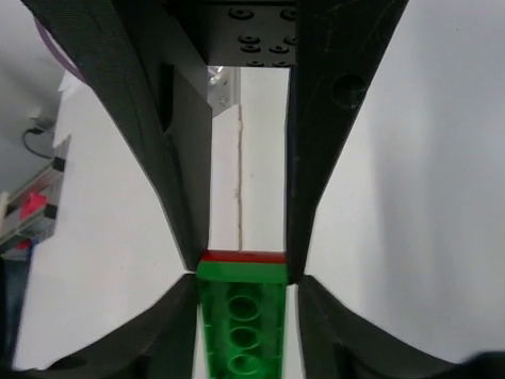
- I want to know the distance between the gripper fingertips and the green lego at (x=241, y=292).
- 0.4 cm
